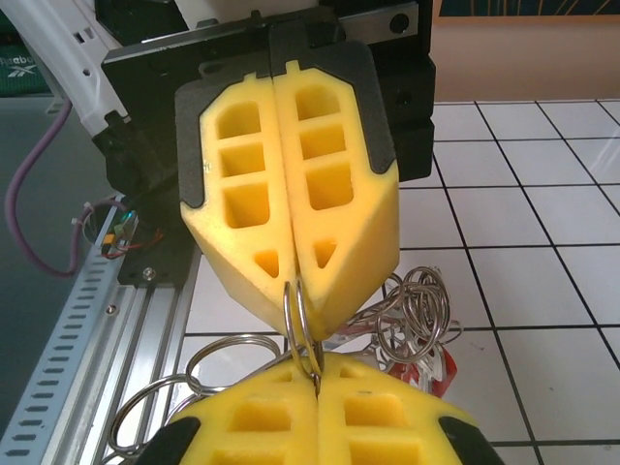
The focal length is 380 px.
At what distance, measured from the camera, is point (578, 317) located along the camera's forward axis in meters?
0.37

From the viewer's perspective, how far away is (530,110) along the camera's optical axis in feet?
2.00

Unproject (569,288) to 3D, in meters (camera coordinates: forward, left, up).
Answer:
(0.394, -0.270, -0.054)

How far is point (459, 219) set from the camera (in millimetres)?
459

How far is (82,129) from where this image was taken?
593 mm

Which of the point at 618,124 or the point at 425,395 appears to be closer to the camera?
the point at 425,395

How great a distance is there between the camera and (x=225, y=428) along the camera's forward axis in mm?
62

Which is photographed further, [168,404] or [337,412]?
[168,404]

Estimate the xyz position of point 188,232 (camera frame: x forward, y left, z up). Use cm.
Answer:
(43.6, 13.8, 0.4)

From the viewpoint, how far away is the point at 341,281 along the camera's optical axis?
79mm

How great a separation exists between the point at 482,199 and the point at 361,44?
0.43m

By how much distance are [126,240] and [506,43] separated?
639 millimetres

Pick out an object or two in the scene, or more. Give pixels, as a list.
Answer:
- keyring [300,325]

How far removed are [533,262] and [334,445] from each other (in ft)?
1.42

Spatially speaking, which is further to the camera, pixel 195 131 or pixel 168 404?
pixel 168 404

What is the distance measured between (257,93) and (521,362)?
35.5 cm

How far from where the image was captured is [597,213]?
0.46 m

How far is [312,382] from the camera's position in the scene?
0.08 metres
